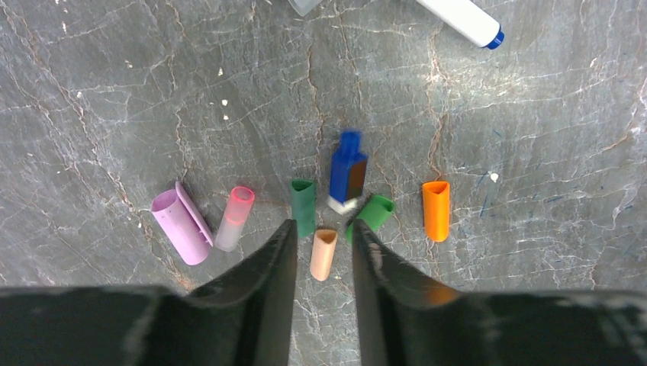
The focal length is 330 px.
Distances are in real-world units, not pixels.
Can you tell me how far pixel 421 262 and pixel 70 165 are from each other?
0.669 ft

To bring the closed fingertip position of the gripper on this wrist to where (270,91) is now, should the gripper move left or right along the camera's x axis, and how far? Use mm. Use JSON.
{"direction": "left", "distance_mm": 24}

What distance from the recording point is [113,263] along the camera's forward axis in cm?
21.8

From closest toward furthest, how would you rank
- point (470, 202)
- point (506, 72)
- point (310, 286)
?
1. point (506, 72)
2. point (470, 202)
3. point (310, 286)

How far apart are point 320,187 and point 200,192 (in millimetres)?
67

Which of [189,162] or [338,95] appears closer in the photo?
[338,95]

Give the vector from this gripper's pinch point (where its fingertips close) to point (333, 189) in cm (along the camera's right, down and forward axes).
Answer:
(0.4, -1.6, 1.3)

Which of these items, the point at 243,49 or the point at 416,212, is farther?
the point at 416,212

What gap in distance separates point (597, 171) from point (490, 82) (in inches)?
2.74

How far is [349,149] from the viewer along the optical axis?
0.487 feet

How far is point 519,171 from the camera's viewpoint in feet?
0.509

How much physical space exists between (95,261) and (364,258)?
8.24 inches

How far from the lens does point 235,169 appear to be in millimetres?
170

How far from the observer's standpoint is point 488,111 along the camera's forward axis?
14.2cm

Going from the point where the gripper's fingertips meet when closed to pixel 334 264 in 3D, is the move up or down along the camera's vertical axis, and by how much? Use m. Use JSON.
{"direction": "down", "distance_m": 0.030}

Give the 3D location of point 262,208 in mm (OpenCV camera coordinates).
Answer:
(-37, 14, 182)

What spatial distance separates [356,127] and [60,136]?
0.504 ft

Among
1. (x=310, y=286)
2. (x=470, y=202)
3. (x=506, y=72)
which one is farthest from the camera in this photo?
(x=310, y=286)

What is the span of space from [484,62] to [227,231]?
5.75 inches

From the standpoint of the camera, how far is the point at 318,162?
0.536 feet

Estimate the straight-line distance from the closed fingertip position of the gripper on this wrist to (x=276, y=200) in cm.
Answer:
4.0

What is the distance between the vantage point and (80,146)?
0.564 feet

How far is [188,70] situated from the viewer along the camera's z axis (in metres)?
0.145

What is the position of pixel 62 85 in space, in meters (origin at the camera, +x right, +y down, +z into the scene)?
(-0.127, -0.047, 0.155)

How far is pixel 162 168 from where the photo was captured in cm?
17.5

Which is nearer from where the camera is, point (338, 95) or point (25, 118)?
point (338, 95)

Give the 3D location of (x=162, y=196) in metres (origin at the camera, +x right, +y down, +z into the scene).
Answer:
(-0.089, 0.007, 0.177)
